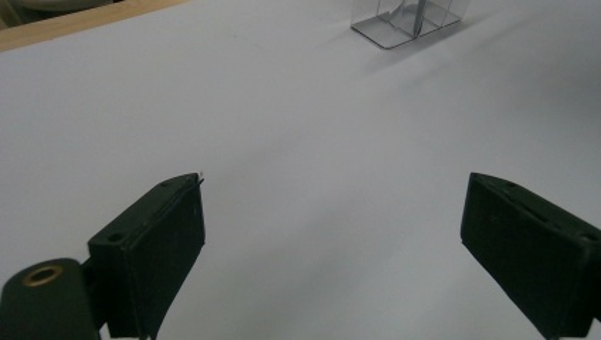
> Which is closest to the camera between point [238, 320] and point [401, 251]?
Going with point [238, 320].
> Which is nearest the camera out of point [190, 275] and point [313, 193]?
Closer: point [190, 275]
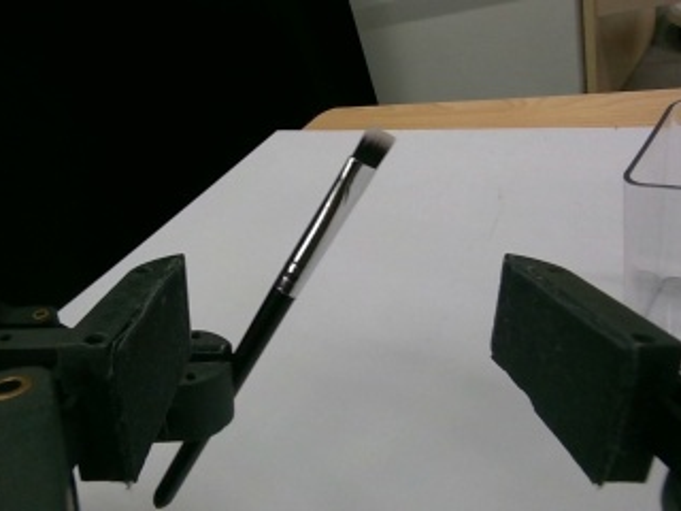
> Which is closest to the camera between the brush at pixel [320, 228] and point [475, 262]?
Going with the brush at pixel [320, 228].
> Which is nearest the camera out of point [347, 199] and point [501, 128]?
Closer: point [347, 199]
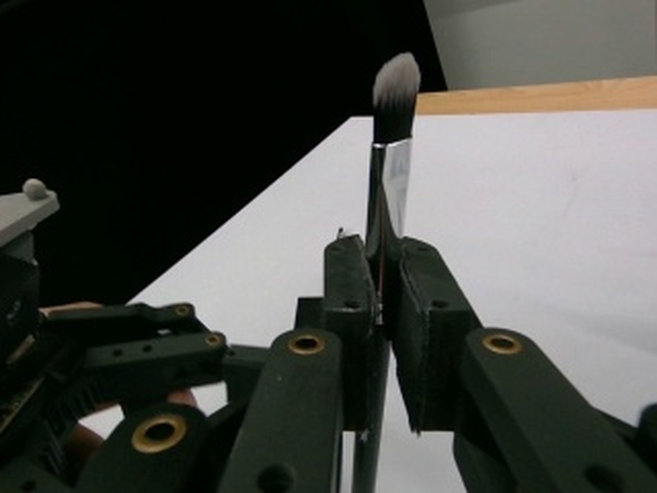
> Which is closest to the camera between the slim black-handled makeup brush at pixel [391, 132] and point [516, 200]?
Going with the slim black-handled makeup brush at pixel [391, 132].
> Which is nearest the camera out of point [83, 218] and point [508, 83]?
Closer: point [83, 218]
